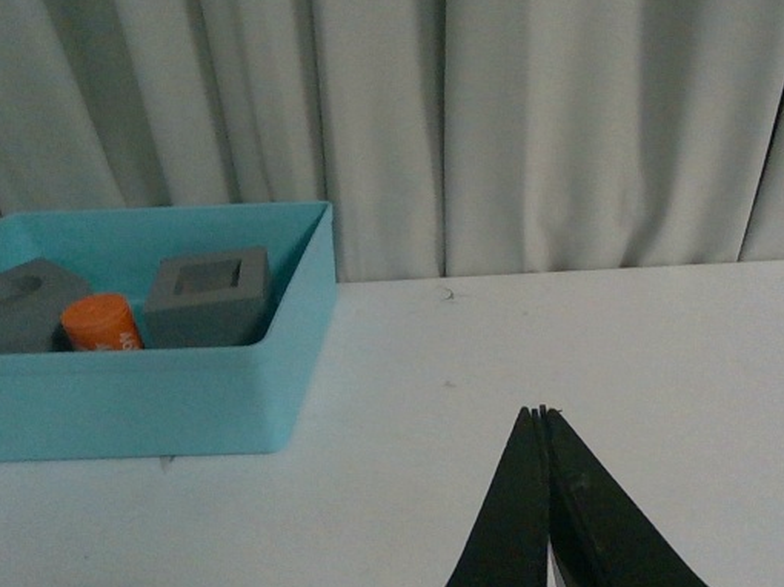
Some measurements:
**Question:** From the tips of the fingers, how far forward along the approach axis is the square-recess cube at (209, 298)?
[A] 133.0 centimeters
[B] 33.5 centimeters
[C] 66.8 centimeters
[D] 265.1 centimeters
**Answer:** [B]

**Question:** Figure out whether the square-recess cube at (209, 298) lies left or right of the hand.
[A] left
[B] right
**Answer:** [A]

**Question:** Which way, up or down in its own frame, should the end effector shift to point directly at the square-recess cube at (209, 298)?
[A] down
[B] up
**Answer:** [A]

